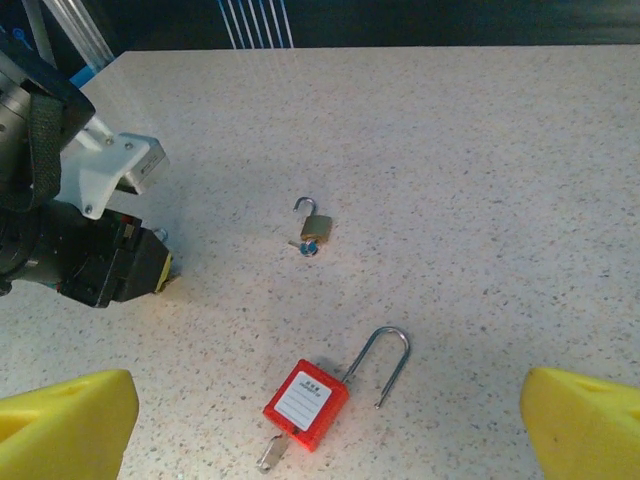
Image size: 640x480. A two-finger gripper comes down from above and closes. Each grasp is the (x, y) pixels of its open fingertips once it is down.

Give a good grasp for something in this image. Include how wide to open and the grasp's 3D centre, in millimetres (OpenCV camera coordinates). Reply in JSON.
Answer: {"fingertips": [[275, 383], [346, 433]], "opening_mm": 62, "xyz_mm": [-8, 111, 267]}

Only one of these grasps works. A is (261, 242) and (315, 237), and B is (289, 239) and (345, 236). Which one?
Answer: B

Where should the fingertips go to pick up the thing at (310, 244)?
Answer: [[292, 236], [341, 238]]

